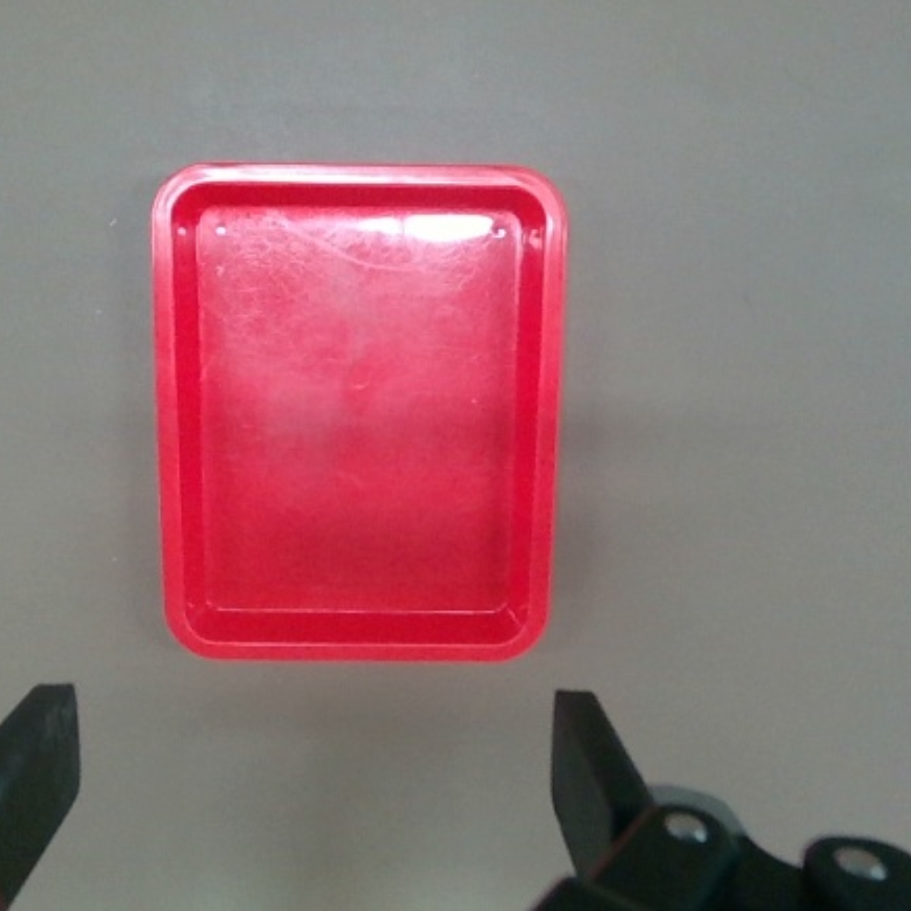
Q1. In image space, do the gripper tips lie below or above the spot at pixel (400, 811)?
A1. Above.

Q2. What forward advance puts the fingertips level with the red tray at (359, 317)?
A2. 39.6 centimetres.

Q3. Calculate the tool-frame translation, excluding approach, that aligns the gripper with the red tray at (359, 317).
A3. 0.3 centimetres right, 8.0 centimetres up.

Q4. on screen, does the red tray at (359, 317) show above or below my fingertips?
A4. Above.

